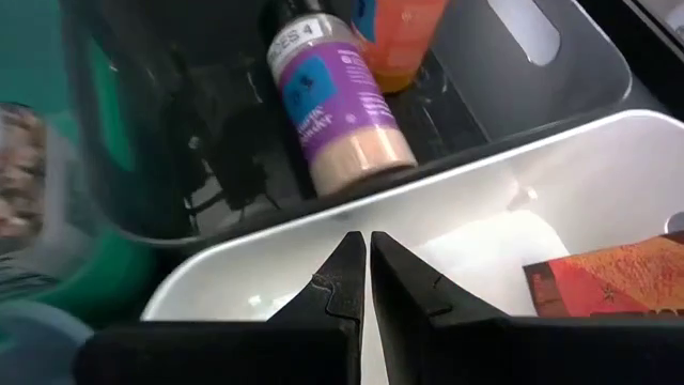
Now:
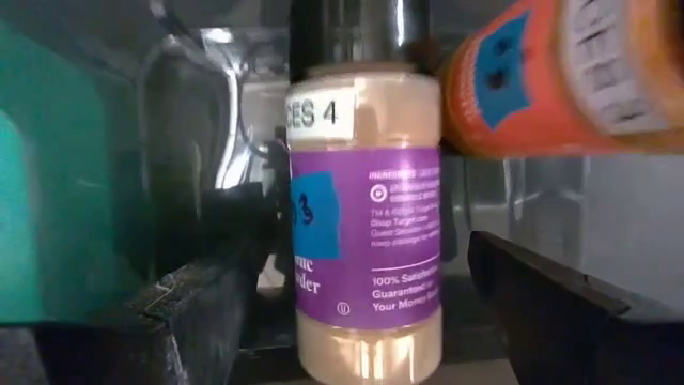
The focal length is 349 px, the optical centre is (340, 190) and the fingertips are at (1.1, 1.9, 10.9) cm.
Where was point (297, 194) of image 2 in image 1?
[297, 79]
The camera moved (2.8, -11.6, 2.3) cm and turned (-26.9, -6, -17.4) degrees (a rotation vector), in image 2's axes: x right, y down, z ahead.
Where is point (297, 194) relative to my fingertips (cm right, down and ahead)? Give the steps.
Same point in image 1: (297, 79)
Lens distortion: small
Without the rotation = (297, 79) rotated by (26.9, 6, 17.4) degrees = (403, -155)
Shift in y = -155 - 194 = -349 px
Pixels from centre = -155 - 190 = -345 px
Depth = (focal length * move down - pixels from centre * move ahead) / shift = (349 * (-11.6) - (-345) * 2.3) / (-349) = (-4048.4 - (-793.5)) / (-349) = -3254.9 / (-349) = 9.3 cm
Right of the camera = (x - centre x) * depth / focal length = (297 - 340) * 9.3 / 349 = -1.1 cm
Down from the camera = (y - centre y) * depth / focal length = (194 - 190) * 9.3 / 349 = 0.1 cm
From the fingertips = (right, down, depth) - fingertips = (-1.1, 0.1, 9.3) - (1.1, 1.9, 10.9) = (-2.2, -1.8, -1.6) cm
Between the fingers? no
